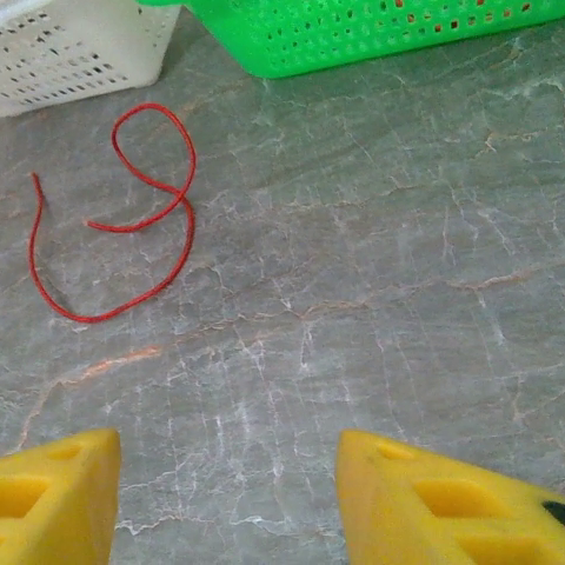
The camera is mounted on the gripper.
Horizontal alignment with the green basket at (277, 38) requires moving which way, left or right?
Right.

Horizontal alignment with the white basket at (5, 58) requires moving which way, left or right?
Left.

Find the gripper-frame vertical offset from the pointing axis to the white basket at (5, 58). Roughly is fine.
3 inches up.

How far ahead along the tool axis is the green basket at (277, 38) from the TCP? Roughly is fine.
Approx. 8 inches.

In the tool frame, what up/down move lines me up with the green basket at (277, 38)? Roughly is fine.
3 inches up.

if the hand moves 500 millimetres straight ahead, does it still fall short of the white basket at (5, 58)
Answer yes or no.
No.

